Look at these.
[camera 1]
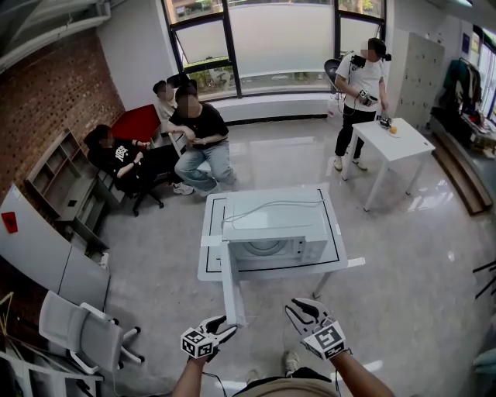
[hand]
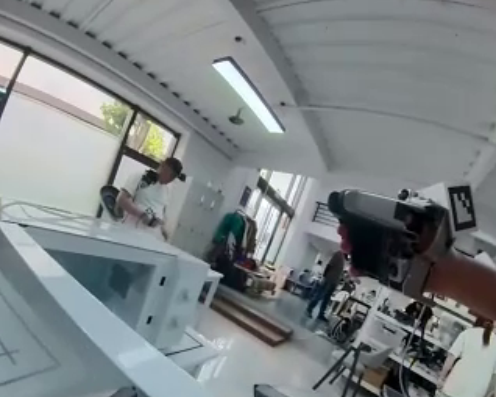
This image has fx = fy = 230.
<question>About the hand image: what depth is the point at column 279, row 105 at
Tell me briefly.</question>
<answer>10.2 ft, roughly.</answer>
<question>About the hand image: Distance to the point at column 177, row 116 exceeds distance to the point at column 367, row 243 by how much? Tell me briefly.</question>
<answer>That's about 11.5 ft.</answer>
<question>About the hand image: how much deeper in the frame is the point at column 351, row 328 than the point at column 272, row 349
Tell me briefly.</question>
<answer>The point at column 351, row 328 sits 2.0 ft further back.</answer>
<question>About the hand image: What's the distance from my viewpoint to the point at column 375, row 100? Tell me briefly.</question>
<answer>Maybe 7.9 ft.</answer>
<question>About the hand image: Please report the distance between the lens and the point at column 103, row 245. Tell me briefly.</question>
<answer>The point at column 103, row 245 sits about 1.2 ft away.</answer>
